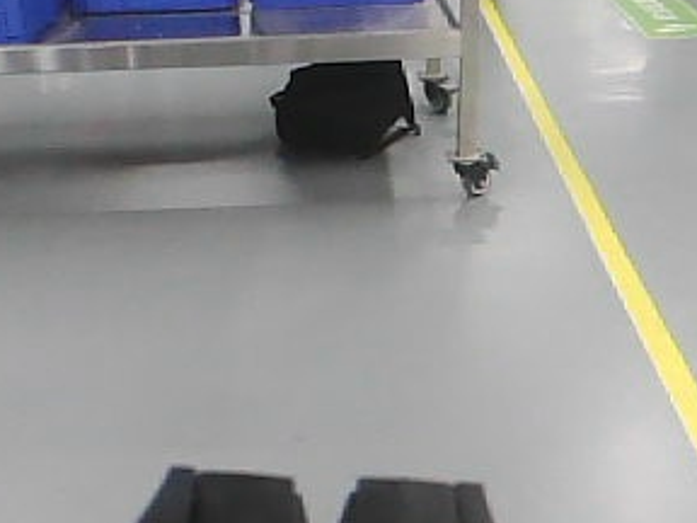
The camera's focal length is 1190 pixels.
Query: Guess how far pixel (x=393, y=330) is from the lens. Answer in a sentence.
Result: Pixel (x=393, y=330) appears at a camera distance of 2.13 m.
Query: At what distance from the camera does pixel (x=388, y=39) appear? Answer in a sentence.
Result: Measured from the camera, pixel (x=388, y=39) is 2.55 m away.
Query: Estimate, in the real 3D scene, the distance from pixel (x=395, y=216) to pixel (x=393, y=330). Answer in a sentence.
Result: The 3D distance between pixel (x=395, y=216) and pixel (x=393, y=330) comes to 0.53 m.
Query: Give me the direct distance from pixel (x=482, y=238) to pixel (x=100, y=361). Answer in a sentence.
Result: The actual distance between pixel (x=482, y=238) and pixel (x=100, y=361) is close to 0.88 m.
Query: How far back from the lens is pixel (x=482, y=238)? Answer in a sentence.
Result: By my estimate, pixel (x=482, y=238) is 2.51 m from the camera.
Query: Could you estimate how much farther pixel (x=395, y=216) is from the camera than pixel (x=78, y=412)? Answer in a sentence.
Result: From the camera, pixel (x=395, y=216) is more distant than pixel (x=78, y=412) by 0.73 m.
